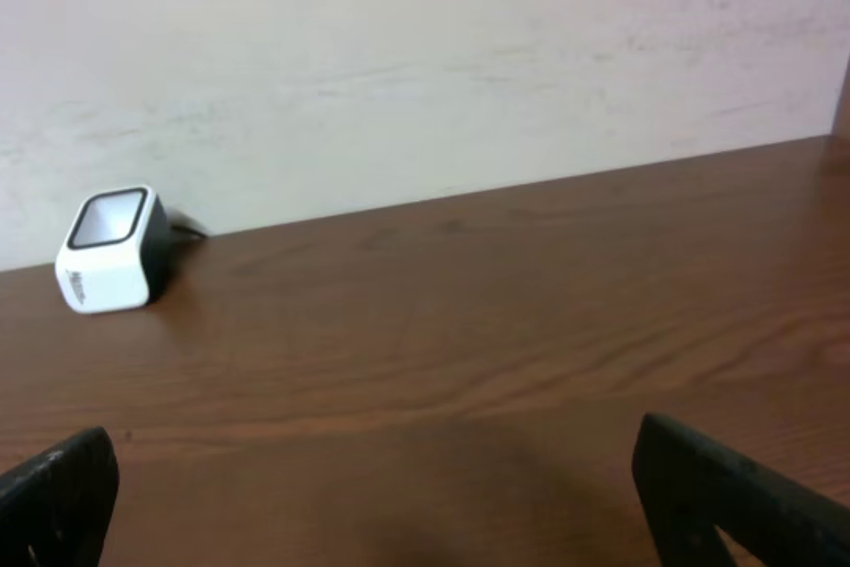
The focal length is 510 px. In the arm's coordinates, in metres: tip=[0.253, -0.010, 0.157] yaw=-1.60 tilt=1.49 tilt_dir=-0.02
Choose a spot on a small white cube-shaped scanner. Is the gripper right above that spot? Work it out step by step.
Small white cube-shaped scanner: at (110, 266)
Spot straight below the gripper: below the image
Error right in the image ≈ -0.257 m
Error up in the image ≈ 0.354 m
Image right, in the arm's axes = (cos(yaw), sin(yaw)) = (cos(-1.60), sin(-1.60)) = (-0.029, -1.000)
Image up, in the arm's axes = (-sin(yaw), cos(yaw)) = (1.000, -0.029)
Move = error right · image right + error up · image up = -0.257 · (-0.029, -1.000) + 0.354 · (1.000, -0.029) = (0.361, 0.247) m
Goal = tip + move = (0.253, -0.010) + (0.361, 0.247) = (0.614, 0.237) m
Length of the move = √(0.361² + 0.247²) = 0.437 m
Lined up (within 0.02 m)? 0.437 ≥ 0.02, so no
